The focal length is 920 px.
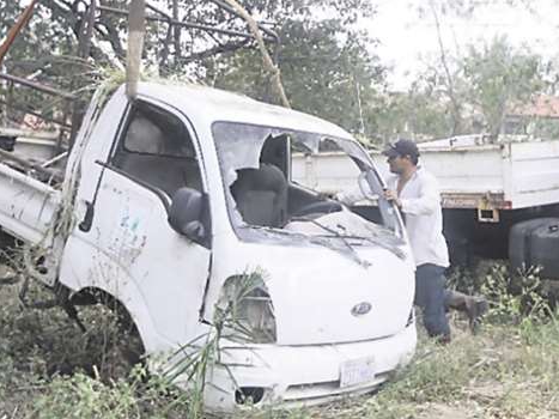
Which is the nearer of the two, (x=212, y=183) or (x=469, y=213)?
(x=212, y=183)

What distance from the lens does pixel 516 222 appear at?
7803 mm

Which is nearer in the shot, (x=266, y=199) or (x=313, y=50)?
(x=266, y=199)

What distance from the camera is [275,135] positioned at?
556 centimetres

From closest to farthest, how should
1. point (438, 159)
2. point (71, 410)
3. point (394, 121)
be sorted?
point (71, 410) → point (438, 159) → point (394, 121)

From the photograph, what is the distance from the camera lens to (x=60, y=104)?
7149 mm

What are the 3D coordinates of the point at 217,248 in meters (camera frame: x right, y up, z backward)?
(-0.31, -0.19, -4.63)

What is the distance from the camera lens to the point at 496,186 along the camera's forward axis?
745 cm

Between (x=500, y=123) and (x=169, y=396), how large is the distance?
426 inches

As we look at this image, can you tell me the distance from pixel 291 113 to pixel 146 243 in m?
1.56

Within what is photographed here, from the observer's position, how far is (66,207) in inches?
214

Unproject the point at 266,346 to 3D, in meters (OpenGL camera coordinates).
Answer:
(-0.06, -0.67, -4.55)

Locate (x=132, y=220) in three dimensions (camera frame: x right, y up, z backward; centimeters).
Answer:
(-79, -6, -506)

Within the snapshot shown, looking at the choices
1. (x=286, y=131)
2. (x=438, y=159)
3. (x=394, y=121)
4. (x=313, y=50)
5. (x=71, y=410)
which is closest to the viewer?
(x=71, y=410)

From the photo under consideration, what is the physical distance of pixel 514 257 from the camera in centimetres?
766

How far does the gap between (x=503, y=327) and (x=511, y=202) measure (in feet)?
3.30

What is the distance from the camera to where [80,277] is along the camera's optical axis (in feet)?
17.3

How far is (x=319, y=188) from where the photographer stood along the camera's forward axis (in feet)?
27.6

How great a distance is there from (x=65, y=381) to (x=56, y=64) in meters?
3.97

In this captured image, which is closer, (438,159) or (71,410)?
(71,410)

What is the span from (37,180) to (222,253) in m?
1.88

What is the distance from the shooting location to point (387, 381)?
17.0 ft

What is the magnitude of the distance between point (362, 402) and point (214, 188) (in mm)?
1381
